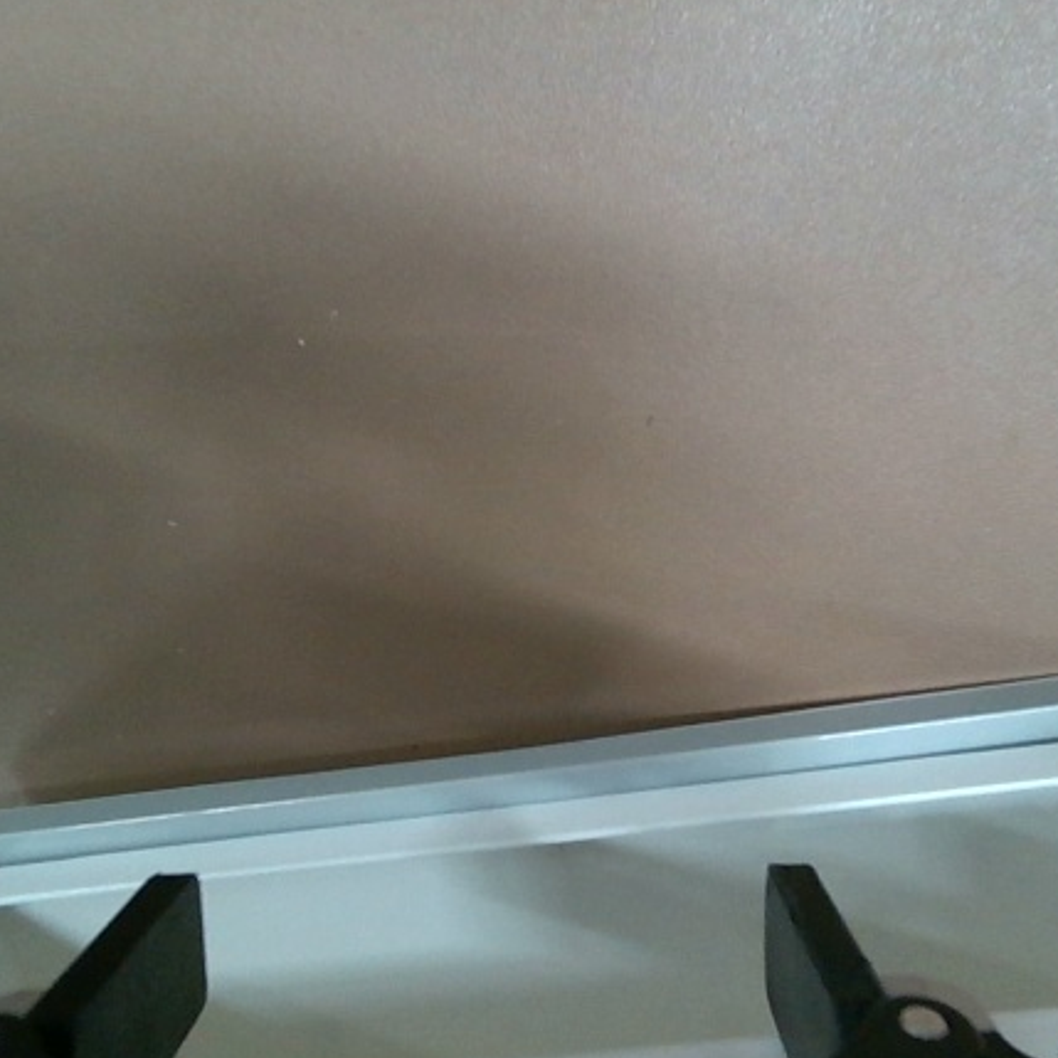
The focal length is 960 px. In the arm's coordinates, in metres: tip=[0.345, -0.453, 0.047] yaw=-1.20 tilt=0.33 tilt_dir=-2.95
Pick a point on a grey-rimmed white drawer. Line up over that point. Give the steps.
Grey-rimmed white drawer: at (568, 778)
Going straight down, the gripper lands at: (490, 890)
Offset right in the image ≈ 0.012 m
Offset up in the image ≈ -0.007 m, ignoring height (the point only appears above the landing spot because of the viewpoint)
Image right, in the arm's axes = (cos(yaw), sin(yaw)) = (cos(-1.20), sin(-1.20)) = (0.362, -0.932)
Image up, in the arm's axes = (-sin(yaw), cos(yaw)) = (0.932, 0.362)
Move = offset right × image right + offset up × image up = 0.012 × (0.362, -0.932) + (-0.007) × (0.932, 0.362) = (-0.002, -0.014) m
Target = tip + move = (0.345, -0.453) + (-0.002, -0.014) = (0.343, -0.467) m
Distance to move = √((-0.002)² + (-0.014)²) = 0.014 m
Lined up before the move (within 0.02 m)? 0.014 < 0.02, so yes
